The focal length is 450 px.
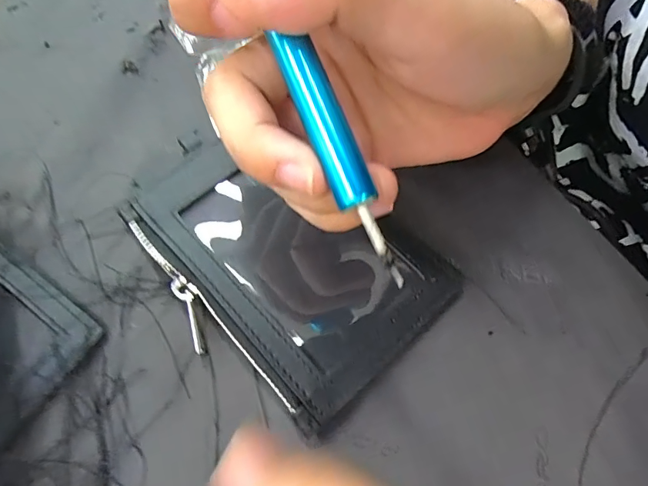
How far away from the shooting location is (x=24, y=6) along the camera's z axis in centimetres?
23.5

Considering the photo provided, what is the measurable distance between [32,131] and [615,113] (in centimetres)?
27.8

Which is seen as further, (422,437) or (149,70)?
(149,70)

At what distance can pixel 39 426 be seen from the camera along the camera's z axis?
14.4 cm

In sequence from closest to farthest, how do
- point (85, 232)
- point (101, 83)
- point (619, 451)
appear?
point (619, 451) → point (85, 232) → point (101, 83)

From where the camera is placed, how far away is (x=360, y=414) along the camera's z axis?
0.470 ft

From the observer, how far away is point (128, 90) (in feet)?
0.659

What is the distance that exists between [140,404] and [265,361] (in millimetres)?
44

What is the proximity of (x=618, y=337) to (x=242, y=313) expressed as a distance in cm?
12.5

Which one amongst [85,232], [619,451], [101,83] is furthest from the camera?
[101,83]

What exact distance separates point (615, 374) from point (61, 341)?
18.4 cm

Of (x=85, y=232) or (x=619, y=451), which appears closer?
(x=619, y=451)

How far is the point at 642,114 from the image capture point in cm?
20.6

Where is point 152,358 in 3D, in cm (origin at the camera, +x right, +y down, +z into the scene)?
(-5.8, 3.9, 15.1)

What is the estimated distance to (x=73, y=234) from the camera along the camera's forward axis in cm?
17.5

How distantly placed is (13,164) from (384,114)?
0.522 ft

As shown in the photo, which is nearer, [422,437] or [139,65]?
[422,437]

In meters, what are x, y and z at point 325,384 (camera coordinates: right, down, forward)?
(0.001, 0.045, 0.141)

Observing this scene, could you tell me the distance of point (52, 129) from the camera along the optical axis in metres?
0.198

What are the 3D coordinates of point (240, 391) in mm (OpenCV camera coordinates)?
(-28, 49, 149)

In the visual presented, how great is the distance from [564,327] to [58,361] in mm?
171

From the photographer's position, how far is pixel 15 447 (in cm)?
14.0

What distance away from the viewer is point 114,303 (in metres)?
0.161
